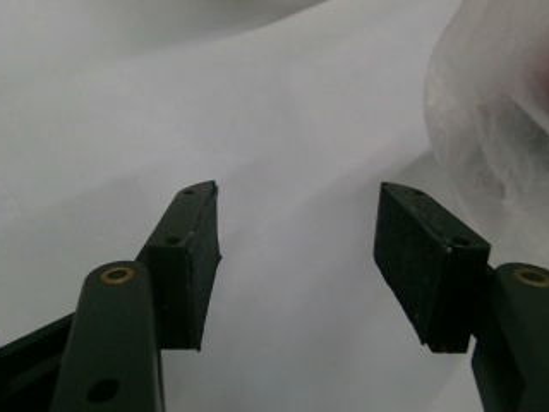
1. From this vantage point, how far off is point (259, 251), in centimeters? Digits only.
14.9
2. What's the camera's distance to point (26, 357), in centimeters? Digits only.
6.3
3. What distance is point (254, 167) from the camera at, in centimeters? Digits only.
16.2
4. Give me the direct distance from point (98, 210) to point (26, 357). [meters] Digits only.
0.075
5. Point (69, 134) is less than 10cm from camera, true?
No.
